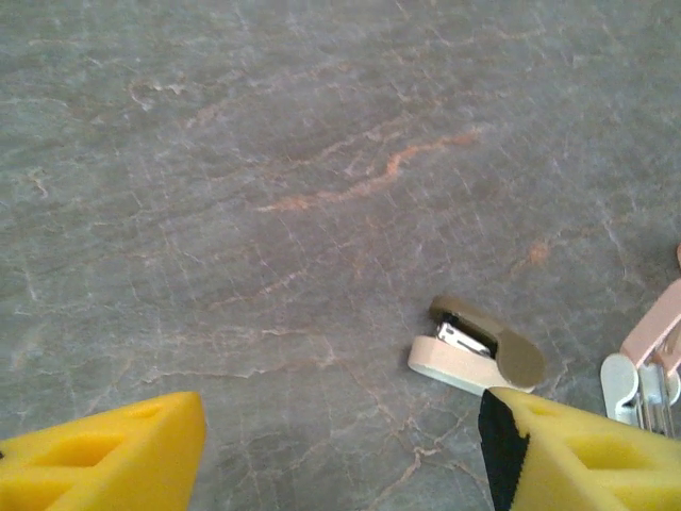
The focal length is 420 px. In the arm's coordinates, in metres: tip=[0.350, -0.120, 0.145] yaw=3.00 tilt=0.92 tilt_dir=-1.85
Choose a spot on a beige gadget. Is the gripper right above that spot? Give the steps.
Beige gadget: at (476, 353)
Going straight down, the gripper lands at: (298, 439)
Gap right in the image ~ 0.089 m
Gap up in the image ~ 0.041 m
Image right, in the arm's axes = (cos(yaw), sin(yaw)) = (cos(3.00), sin(3.00)) = (-0.990, 0.141)
Image up, in the arm's axes = (-sin(yaw), cos(yaw)) = (-0.141, -0.990)
Move = gap right * image right + gap up * image up = 0.089 * (-0.990, 0.141) + 0.041 * (-0.141, -0.990) = (-0.094, -0.028) m
New position = tip + move = (0.350, -0.120) + (-0.094, -0.028) = (0.256, -0.148) m
Distance to move = sqrt((-0.094)**2 + (-0.028)**2) = 0.098 m
Lined up (within 0.02 m)? 0.098 >= 0.02, so no
